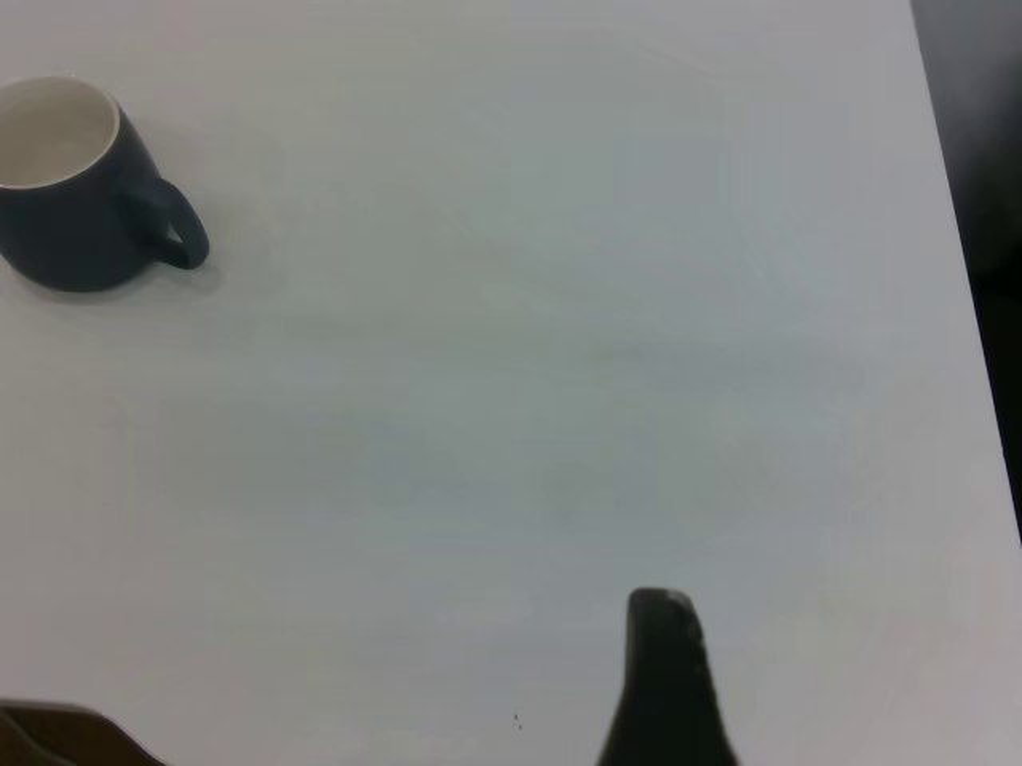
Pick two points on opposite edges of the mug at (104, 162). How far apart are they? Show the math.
Actual size ≈ 11.0 cm
Endpoints: (104, 91), (104, 288)
Apparent size = 288 − 91 = 197 px
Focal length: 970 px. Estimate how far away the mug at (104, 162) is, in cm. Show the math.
Depth = focal length × actual size ÷ apparent size = 970 × 11.0 ÷ 197 = 54.2 cm
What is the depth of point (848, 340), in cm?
55.1
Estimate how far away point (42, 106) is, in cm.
51.9
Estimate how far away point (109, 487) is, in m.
0.502
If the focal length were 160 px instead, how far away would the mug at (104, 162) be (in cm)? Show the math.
Depth = focal length × actual size ÷ apparent size = 160 × 11.0 ÷ 197 = 8.9 cm
